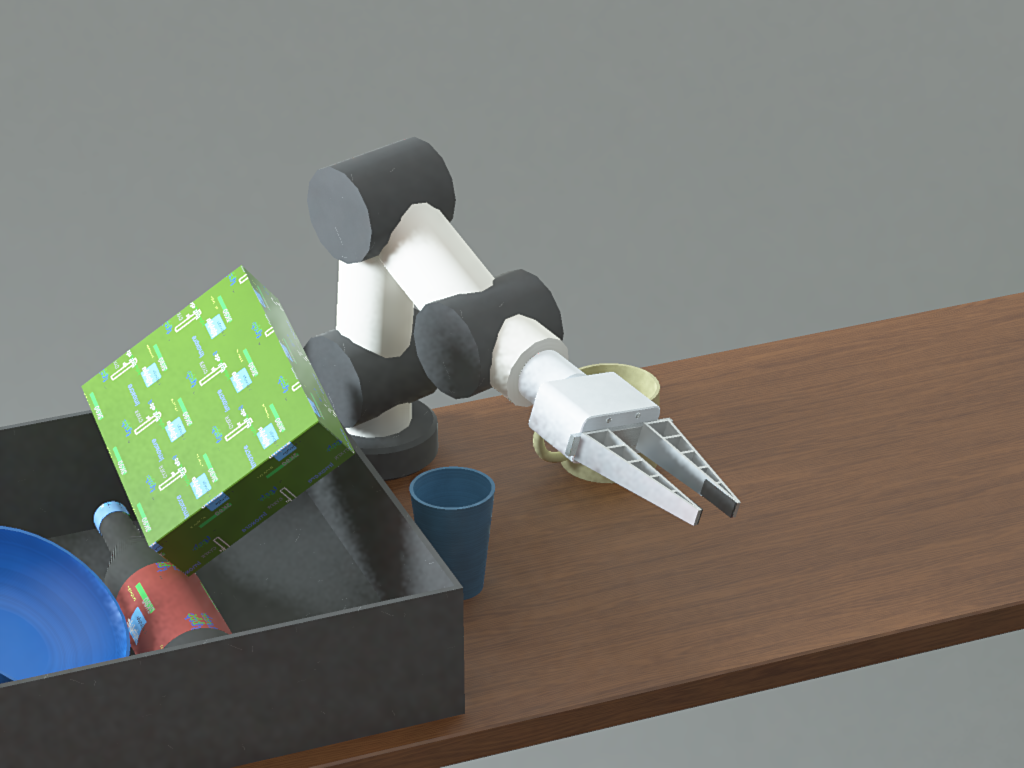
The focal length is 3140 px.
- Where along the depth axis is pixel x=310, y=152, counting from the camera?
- 5.84 meters
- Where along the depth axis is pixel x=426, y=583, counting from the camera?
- 2.57 meters
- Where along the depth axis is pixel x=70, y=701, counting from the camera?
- 2.40 meters
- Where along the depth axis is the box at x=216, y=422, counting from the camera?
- 2.59 meters
